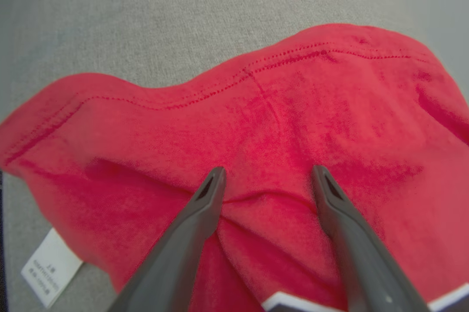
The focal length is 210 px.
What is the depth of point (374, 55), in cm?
12.8
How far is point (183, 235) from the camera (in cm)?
6.9
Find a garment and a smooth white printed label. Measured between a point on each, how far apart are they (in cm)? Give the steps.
Garment: at (286, 108), depth ≈ 11.6 cm
Smooth white printed label: at (47, 270), depth ≈ 9.7 cm
Difference across the image ≈ 14.2 cm
Depth difference = 11.6 - 9.7 = 1.9 cm
Total distance = √(difference across the image² + depth difference²) = √(14.2² + 1.9²) = 14.3 cm
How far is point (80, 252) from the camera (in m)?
0.101
